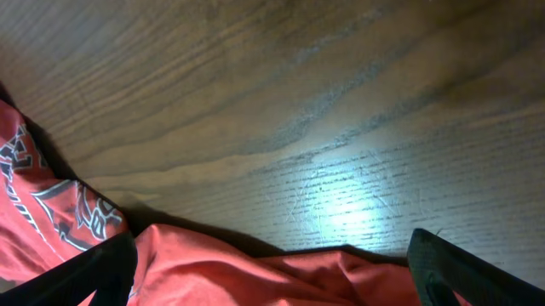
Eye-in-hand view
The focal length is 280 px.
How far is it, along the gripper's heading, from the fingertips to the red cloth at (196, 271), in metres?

Still 0.091m.

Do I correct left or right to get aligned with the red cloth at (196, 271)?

Left, I think.

